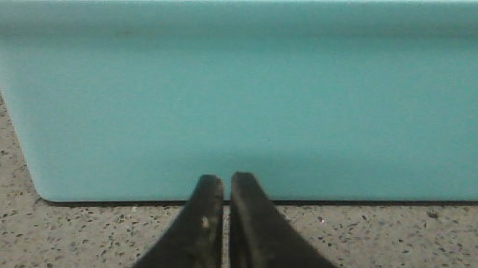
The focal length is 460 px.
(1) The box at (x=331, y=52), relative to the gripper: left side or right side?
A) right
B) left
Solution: A
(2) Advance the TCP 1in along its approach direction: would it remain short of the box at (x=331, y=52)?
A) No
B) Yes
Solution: B
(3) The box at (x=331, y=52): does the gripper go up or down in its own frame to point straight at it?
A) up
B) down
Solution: A
